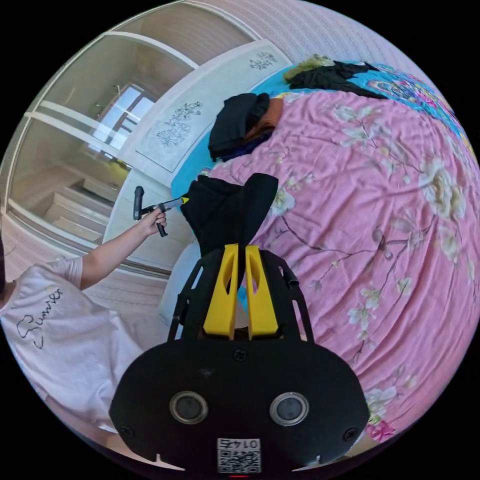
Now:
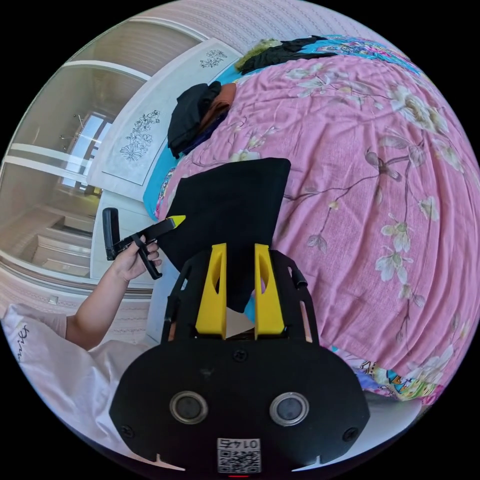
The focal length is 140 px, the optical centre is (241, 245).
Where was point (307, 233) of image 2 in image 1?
[311, 277]
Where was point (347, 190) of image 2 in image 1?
[348, 255]
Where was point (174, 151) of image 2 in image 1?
[213, 154]
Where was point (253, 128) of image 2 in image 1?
[294, 167]
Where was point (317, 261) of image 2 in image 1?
[312, 297]
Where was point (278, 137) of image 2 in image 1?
[313, 189]
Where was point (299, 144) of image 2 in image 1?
[328, 203]
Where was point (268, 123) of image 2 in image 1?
[307, 166]
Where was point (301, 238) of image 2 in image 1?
[305, 279]
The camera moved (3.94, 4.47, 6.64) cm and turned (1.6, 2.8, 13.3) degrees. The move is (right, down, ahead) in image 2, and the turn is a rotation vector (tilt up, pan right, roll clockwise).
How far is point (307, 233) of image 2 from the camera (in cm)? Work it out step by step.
Match in image 1: (311, 277)
Lens distortion: too large to triangulate
Estimated depth ≈ 14.7 cm
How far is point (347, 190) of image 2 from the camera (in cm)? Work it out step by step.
Match in image 1: (348, 255)
Lens distortion: too large to triangulate
Estimated depth ≈ 12.4 cm
